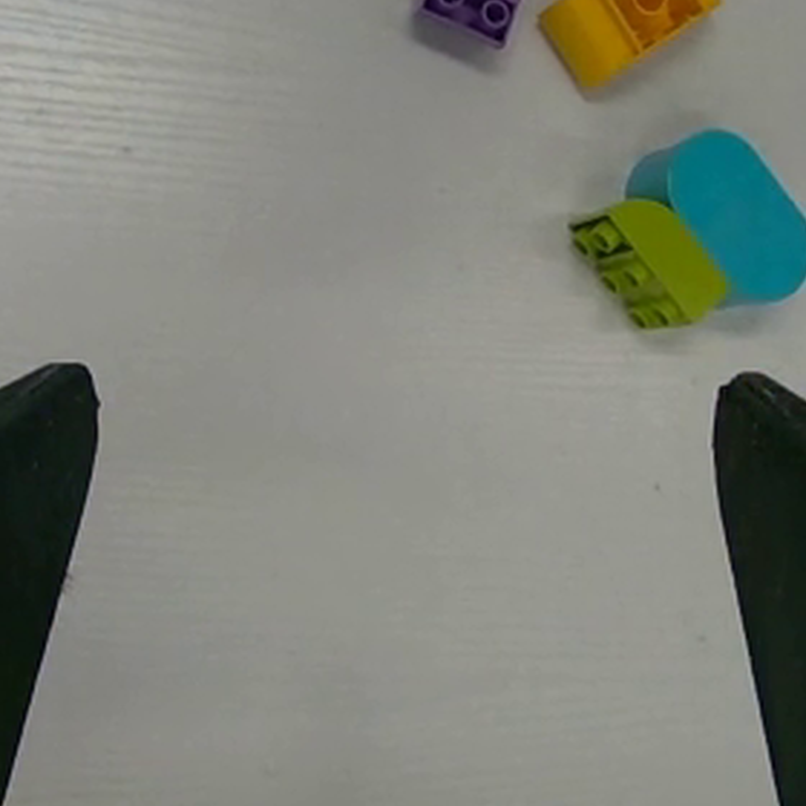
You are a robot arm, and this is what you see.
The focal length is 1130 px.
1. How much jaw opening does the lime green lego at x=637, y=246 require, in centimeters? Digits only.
4.4
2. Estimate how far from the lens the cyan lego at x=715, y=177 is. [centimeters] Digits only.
36.8
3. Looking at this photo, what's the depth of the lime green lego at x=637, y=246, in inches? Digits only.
14.0
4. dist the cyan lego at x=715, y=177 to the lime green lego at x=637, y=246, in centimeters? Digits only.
3.8
